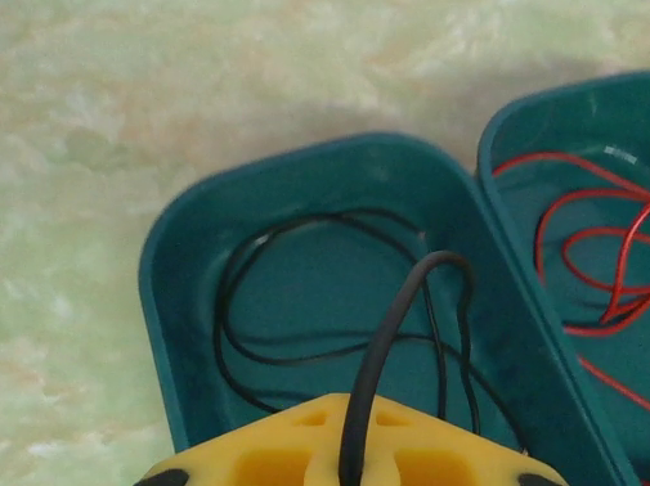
- The point at (188, 55): how much farther than the point at (331, 189)?
- about 65 mm
- Report the point-to-point distance between the point at (328, 350) and the point at (223, 217).
- about 90 mm
- the depth at the point at (555, 126)?
- about 293 mm
